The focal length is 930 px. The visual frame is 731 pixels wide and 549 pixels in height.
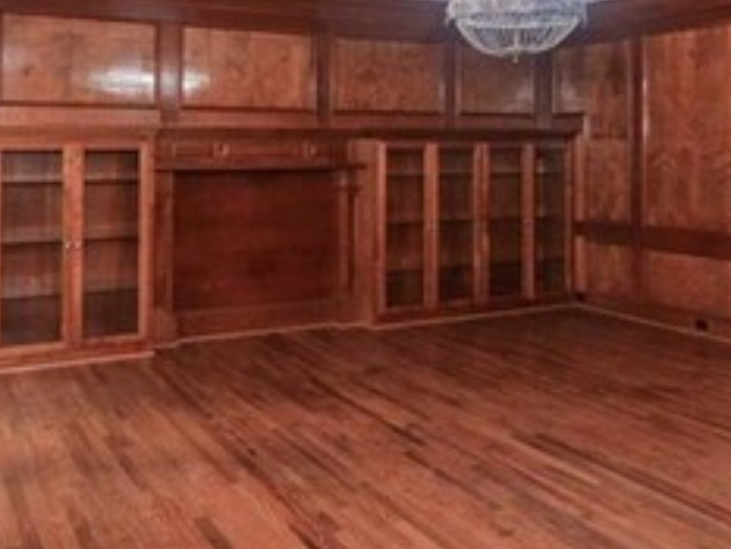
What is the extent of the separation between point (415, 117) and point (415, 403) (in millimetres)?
3090

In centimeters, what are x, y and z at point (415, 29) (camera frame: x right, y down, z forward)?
(43, -199, 732)

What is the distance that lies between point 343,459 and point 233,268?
3124mm

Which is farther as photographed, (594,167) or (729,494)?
(594,167)

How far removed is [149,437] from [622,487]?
2.26 m

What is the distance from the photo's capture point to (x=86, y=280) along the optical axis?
252 inches

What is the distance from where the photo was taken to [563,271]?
26.3 ft

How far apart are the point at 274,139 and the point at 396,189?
1117mm

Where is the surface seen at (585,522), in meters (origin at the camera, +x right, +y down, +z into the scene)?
(0.83, 0.91, 3.50)

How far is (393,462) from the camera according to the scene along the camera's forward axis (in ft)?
13.8

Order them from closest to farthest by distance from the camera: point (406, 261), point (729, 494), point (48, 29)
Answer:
point (729, 494) → point (48, 29) → point (406, 261)

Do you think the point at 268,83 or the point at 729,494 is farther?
the point at 268,83

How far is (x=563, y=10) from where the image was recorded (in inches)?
165

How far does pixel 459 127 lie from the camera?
7.62 metres

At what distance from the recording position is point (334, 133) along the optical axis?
23.3ft

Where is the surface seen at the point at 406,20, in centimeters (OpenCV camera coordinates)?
(35, -205, 725)

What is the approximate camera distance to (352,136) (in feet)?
23.5

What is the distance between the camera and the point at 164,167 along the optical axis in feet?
21.4

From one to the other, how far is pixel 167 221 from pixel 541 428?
3.17m

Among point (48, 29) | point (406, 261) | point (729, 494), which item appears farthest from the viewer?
point (406, 261)

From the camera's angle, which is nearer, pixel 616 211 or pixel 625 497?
pixel 625 497

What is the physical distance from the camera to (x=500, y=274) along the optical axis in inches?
307

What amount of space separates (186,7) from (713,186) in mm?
4017
